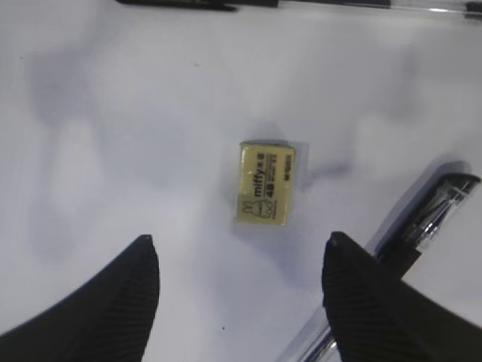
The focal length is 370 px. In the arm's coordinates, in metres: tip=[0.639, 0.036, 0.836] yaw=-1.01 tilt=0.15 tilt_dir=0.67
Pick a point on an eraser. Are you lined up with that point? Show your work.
Eraser: at (263, 182)
Going straight down, the gripper lands at: (238, 209)
Gap right in the image ≈ 0.010 m
Gap up in the image ≈ 0.012 m
Image right, in the arm's axes = (cos(yaw), sin(yaw)) = (cos(-1.01), sin(-1.01)) = (0.532, -0.847)
Image up, in the arm's axes = (-sin(yaw), cos(yaw)) = (0.847, 0.532)
Move = gap right · image right + gap up · image up = 0.010 · (0.532, -0.847) + 0.012 · (0.847, 0.532) = (0.015, -0.002) m
Target = tip + move = (0.639, 0.036) + (0.015, -0.002) = (0.654, 0.034) m
Length of the move = √(0.015² + (-0.002)²) = 0.015 m
Lined up (within 0.02 m)? 0.015 < 0.02, so yes
